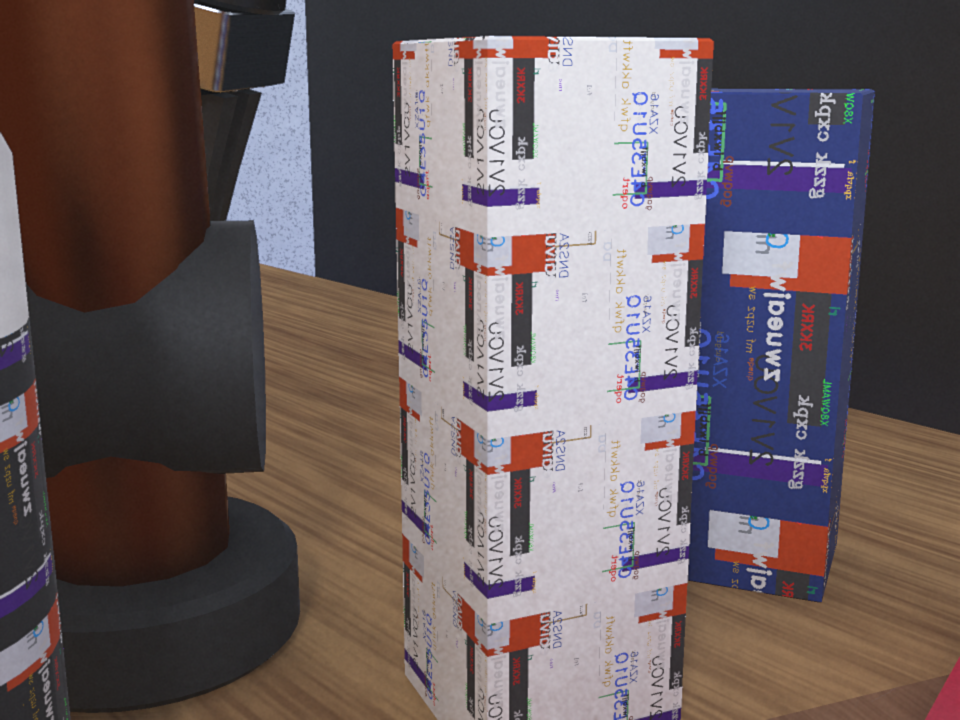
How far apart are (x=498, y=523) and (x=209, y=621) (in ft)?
0.394

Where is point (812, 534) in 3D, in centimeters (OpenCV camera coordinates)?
(12.9, 6.8, 44.0)

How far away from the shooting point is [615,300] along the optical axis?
1.014 ft

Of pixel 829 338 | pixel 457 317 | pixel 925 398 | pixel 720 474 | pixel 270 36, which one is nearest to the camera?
pixel 457 317

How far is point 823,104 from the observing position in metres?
0.402

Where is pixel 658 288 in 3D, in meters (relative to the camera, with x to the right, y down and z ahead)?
(0.049, -0.020, 0.314)

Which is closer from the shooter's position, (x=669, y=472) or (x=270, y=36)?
(x=669, y=472)

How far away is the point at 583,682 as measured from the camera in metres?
0.335

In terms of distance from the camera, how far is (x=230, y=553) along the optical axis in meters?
0.408

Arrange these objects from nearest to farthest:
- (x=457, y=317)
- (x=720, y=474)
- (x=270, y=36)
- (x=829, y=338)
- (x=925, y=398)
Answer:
(x=457, y=317), (x=829, y=338), (x=720, y=474), (x=270, y=36), (x=925, y=398)

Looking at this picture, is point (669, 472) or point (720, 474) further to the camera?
point (720, 474)

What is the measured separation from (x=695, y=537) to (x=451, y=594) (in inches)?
5.98

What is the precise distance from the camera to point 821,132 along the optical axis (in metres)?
0.405

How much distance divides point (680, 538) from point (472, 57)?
15.1cm

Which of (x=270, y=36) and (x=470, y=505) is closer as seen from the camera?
(x=470, y=505)

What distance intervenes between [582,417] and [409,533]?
0.287 ft

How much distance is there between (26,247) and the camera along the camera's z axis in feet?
1.146

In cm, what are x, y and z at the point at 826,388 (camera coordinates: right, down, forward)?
(12.9, 1.1, 42.5)

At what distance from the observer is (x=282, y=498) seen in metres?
0.554

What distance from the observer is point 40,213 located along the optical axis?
1.126 feet

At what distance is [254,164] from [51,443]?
287.2 cm

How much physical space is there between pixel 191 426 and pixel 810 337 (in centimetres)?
22.5

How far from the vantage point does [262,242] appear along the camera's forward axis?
3186 millimetres
